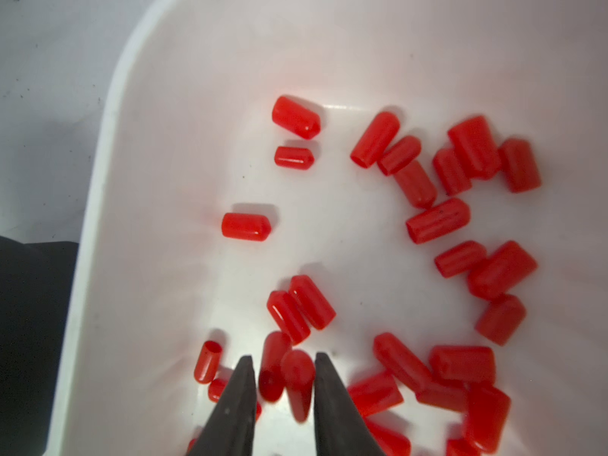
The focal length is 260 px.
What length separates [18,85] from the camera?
6.26 inches

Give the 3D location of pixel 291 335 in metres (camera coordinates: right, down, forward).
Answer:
(-0.006, 0.046, 0.117)

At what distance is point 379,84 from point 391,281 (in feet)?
0.262

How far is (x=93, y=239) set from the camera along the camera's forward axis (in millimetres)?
71

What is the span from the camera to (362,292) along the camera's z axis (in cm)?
12.2

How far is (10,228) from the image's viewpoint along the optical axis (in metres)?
0.161

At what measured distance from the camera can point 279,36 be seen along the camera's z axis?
8.8cm

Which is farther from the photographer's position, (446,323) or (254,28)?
(446,323)

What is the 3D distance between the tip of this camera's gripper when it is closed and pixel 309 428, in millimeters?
52

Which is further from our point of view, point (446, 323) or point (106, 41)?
point (106, 41)

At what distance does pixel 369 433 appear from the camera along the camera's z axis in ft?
0.209

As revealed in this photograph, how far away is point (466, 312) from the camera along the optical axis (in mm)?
115

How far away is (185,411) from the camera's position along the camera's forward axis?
0.432 ft

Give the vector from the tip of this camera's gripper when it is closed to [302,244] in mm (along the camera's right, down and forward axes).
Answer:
(7, -41, 30)

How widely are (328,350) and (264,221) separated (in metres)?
0.065

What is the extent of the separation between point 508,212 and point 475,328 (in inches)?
1.82

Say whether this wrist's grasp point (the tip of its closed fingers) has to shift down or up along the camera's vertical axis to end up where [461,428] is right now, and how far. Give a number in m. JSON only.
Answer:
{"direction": "down", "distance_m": 0.030}

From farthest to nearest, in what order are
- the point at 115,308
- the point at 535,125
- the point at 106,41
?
1. the point at 106,41
2. the point at 535,125
3. the point at 115,308

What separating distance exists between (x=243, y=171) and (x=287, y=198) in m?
0.027

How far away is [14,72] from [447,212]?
284 millimetres

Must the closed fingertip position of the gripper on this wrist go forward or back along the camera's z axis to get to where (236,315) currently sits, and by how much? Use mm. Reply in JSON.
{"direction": "forward", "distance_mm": 35}

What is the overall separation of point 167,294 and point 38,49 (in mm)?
194

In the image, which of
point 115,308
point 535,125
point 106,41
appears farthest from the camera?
point 106,41

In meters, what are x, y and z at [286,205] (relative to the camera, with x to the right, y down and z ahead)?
(-0.009, -0.011, 0.126)

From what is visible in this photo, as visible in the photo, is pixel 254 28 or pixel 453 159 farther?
pixel 453 159

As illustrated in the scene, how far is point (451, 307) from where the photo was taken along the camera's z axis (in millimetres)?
116

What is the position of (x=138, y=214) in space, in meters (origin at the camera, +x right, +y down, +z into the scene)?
(-0.057, -0.004, 0.083)
